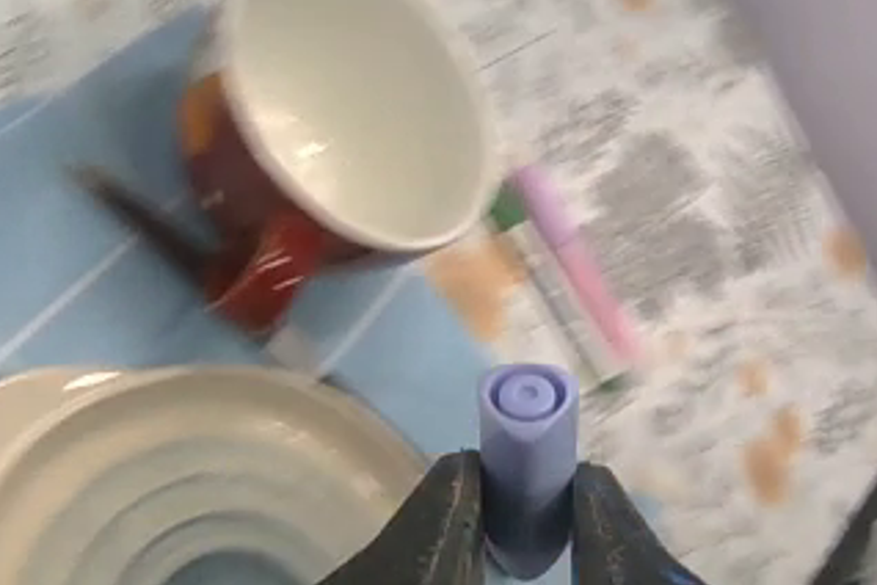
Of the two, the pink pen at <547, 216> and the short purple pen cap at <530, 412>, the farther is the pink pen.
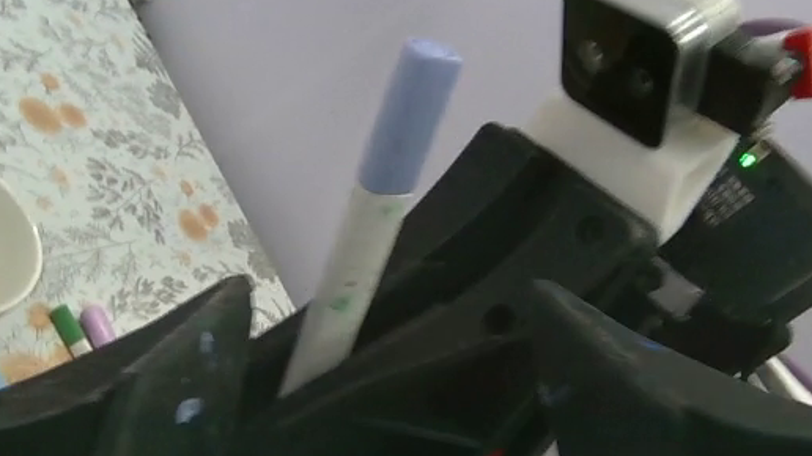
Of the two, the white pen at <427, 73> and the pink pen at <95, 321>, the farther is the pink pen.
